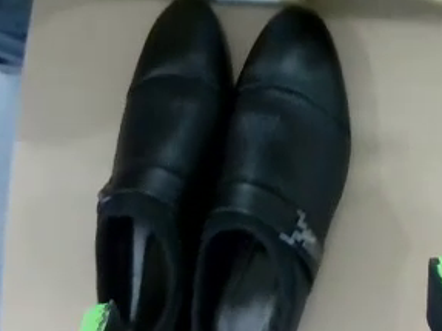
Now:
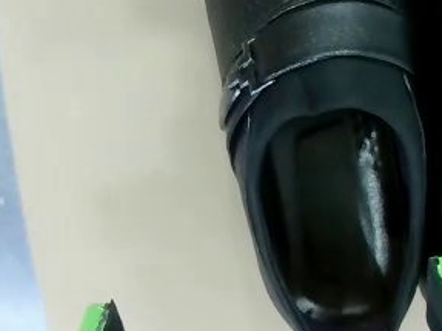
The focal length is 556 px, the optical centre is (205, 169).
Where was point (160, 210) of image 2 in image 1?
[79, 266]
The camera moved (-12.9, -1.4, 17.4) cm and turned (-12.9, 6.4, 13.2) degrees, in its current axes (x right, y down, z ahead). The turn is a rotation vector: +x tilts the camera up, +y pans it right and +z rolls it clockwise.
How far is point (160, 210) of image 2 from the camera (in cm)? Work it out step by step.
Same point in image 1: (79, 266)
Lens distortion: small
Without the rotation = (79, 266) rotated by (12.9, -6.4, -13.2) degrees = (27, 175)
Disparity in x = 27 − 160 = -133 px
Pixels from centre = 27 − 205 = -178 px
Depth = (focal length × move right − pixels from centre × move ahead) / disparity = (556 × (-12.9) − (-178) × 17.4) / (-133) = (-7172.4 − (-3097.2)) / (-133) = -4075.2 / (-133) = 30.6 cm
